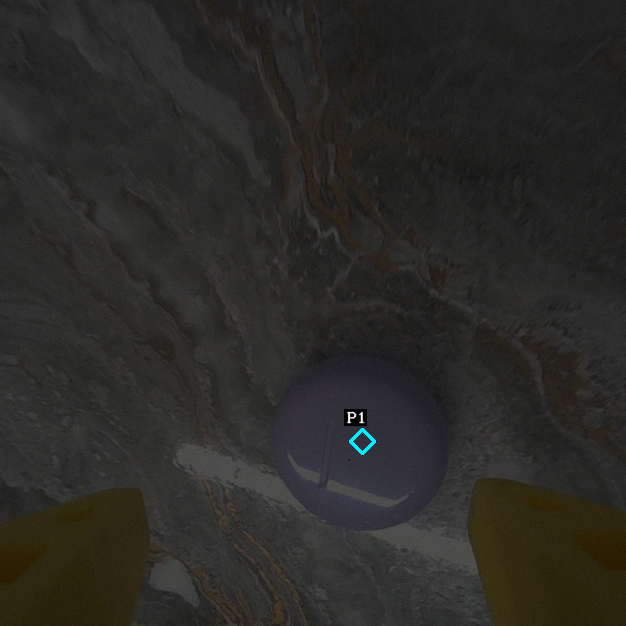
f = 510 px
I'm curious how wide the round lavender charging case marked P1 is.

49 mm

